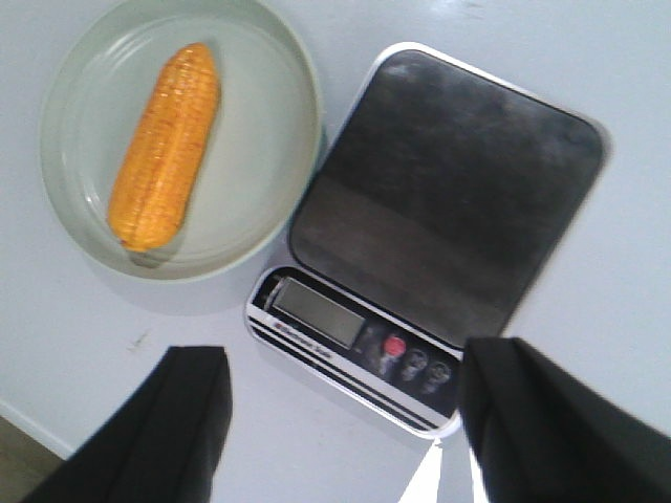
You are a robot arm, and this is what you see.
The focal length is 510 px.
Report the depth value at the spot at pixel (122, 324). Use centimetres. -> 36.2 cm.
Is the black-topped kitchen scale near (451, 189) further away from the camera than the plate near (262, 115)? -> No.
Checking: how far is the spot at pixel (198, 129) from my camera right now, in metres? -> 0.327 m.
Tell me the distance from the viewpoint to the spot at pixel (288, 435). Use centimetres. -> 33.5 cm.
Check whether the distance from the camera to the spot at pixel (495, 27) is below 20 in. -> Yes.
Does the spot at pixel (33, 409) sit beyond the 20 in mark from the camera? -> No.
